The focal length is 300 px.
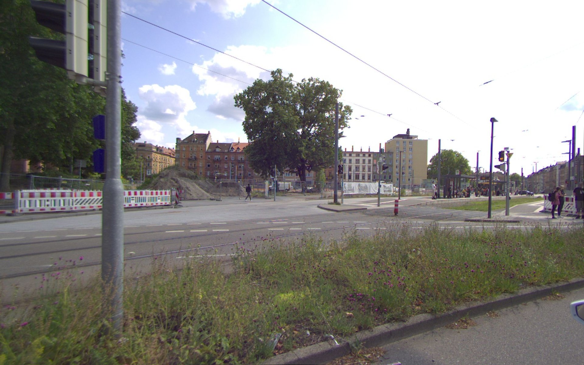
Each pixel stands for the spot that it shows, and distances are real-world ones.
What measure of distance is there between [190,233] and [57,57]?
6680 mm

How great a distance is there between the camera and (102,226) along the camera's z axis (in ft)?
31.7

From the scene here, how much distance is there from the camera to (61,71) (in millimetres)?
2393

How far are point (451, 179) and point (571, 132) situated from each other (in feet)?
43.0

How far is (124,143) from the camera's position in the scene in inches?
1769

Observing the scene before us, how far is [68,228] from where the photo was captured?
360 inches

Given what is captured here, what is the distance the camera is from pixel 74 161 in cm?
3102

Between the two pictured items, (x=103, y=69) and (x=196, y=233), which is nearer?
(x=103, y=69)

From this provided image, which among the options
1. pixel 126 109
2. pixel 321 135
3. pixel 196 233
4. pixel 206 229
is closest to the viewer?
pixel 196 233

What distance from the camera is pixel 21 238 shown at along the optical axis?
7.14 m

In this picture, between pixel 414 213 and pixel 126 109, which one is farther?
pixel 126 109

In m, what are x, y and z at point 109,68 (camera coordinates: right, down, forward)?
(-1.52, -0.91, 2.46)

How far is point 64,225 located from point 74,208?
8568 millimetres

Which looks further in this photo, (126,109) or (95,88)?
(126,109)

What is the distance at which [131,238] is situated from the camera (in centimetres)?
753

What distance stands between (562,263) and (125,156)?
42.9 meters

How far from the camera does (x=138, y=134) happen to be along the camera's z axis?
42.5m

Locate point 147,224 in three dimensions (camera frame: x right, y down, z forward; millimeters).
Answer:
(-4954, 1296, 10087)

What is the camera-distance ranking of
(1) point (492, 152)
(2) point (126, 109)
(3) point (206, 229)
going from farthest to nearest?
(2) point (126, 109) > (1) point (492, 152) > (3) point (206, 229)

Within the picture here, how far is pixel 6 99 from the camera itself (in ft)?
73.2

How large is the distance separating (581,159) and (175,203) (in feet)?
211

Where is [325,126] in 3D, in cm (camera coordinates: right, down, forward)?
(539, -979, 5201)

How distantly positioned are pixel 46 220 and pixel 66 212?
2906 mm
